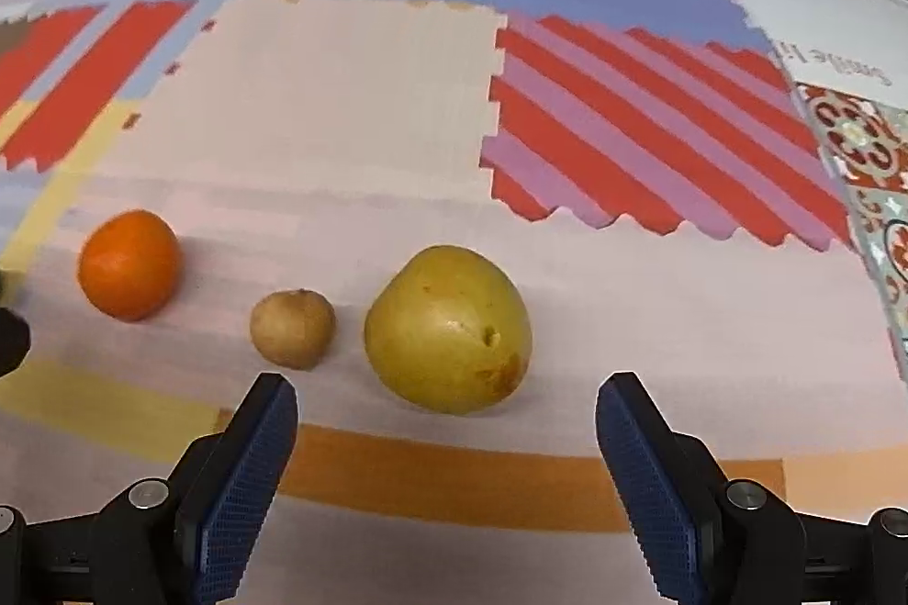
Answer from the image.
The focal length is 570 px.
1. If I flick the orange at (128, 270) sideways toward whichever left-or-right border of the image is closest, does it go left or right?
left
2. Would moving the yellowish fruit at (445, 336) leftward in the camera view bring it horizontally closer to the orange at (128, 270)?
yes
